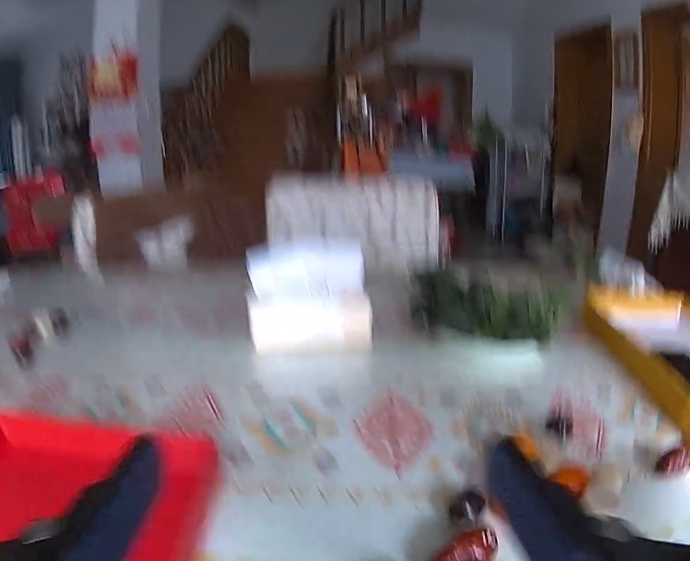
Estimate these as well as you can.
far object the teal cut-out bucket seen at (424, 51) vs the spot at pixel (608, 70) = not found
range to the spot at pixel (123, 82) (metres) = 2.18
the wrapped date seen at (463, 548) z-depth (metres) = 0.21
nearer the camera, the spot at pixel (266, 176) or the spot at pixel (441, 272) = spot at pixel (441, 272)
